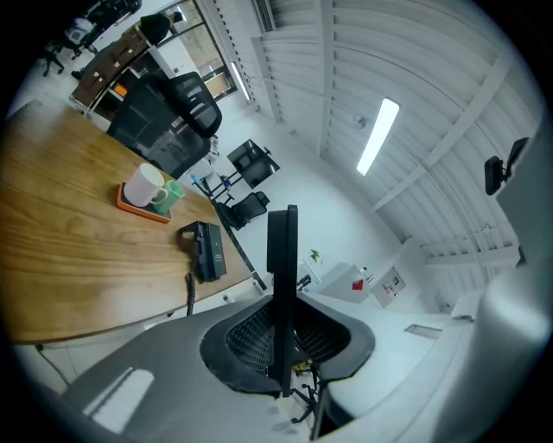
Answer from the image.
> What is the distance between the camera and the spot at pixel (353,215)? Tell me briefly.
Roughly 2.14 metres from the viewpoint.
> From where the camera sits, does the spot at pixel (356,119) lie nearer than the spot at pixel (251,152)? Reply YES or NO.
YES.
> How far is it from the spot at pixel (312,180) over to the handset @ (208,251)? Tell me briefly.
Estimated: 2.42 metres.
